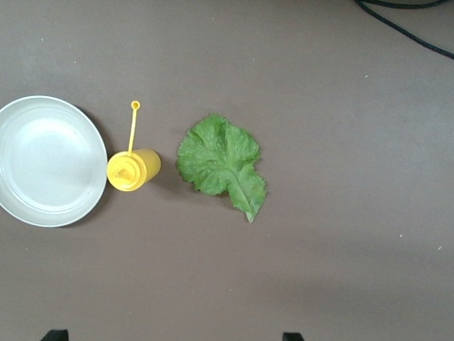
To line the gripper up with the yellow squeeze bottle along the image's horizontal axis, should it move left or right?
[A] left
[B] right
A
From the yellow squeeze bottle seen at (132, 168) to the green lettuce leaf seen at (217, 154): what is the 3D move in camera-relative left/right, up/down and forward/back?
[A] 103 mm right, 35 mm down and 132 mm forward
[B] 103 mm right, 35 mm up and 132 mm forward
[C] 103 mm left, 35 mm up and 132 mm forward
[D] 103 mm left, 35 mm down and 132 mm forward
B
